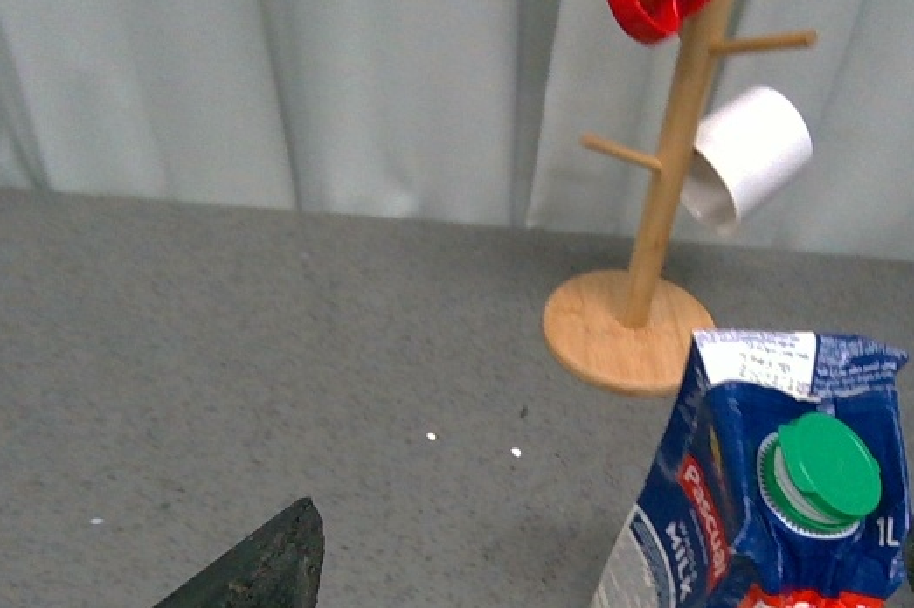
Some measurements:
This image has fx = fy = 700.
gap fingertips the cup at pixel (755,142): 37.6 centimetres
